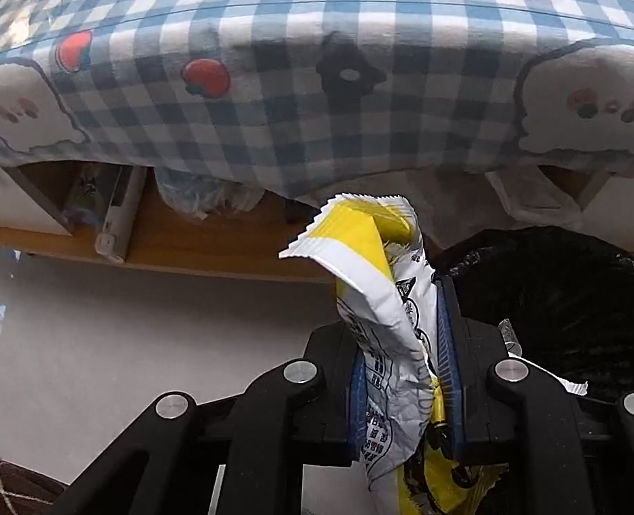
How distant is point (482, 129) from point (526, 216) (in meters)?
0.167

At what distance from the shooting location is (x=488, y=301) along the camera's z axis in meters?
0.378

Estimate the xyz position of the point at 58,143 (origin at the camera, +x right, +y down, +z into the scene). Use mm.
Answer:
(-176, -65, 233)

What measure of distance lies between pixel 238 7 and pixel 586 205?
0.311 meters

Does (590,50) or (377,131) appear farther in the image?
(377,131)

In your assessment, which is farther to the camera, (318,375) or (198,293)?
(198,293)

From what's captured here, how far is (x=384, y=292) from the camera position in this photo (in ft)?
0.284

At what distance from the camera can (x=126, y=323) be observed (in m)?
0.610

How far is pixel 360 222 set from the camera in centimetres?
9.5

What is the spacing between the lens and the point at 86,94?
0.604 feet

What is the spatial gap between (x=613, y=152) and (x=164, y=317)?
23.55 inches

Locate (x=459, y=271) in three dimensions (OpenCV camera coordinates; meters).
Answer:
(0.107, 0.012, 0.305)

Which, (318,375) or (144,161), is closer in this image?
(318,375)

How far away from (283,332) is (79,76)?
45.2 cm

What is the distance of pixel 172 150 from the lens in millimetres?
223

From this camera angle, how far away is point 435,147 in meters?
0.207

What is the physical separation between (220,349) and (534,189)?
0.455 metres

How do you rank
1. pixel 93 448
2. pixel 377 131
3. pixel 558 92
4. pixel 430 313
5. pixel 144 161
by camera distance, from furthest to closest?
pixel 93 448, pixel 144 161, pixel 377 131, pixel 558 92, pixel 430 313

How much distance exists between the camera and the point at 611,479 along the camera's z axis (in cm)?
5.6

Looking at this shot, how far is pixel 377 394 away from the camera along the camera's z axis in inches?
3.89

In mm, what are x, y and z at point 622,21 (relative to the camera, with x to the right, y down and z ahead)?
(142, -110, 135)

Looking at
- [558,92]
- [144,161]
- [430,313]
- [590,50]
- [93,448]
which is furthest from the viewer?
[93,448]

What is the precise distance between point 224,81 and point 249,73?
0.51 inches
